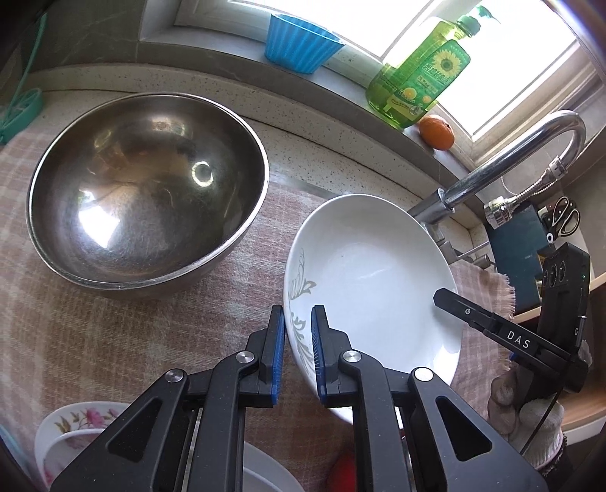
Work out which of the surface at (440, 242) and the surface at (167, 101) is closer to the camera.
Answer:
the surface at (167, 101)
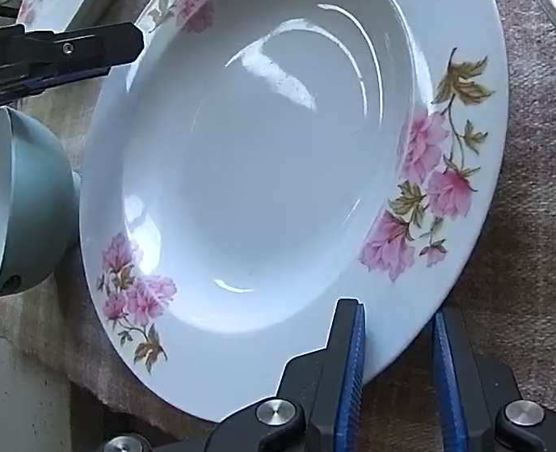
Work out which of the surface at (111, 379) and the surface at (395, 244) is closer to the camera.
Answer:
the surface at (395, 244)
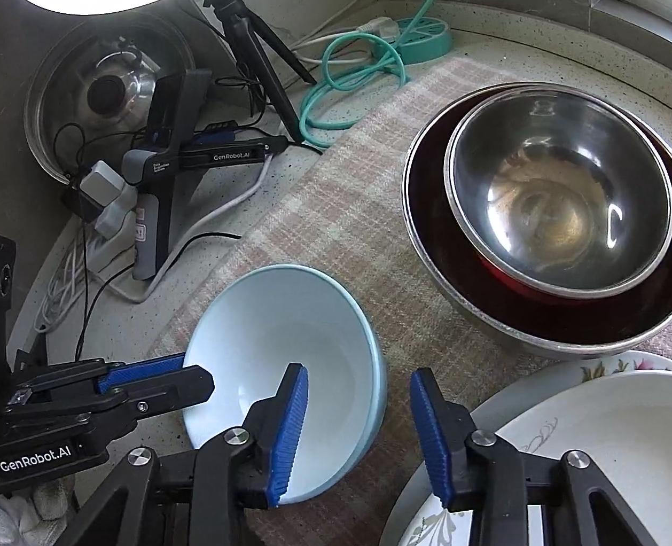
Work out which of the surface at (91, 429) and the surface at (359, 137) is closer to the camera.
Answer:
the surface at (91, 429)
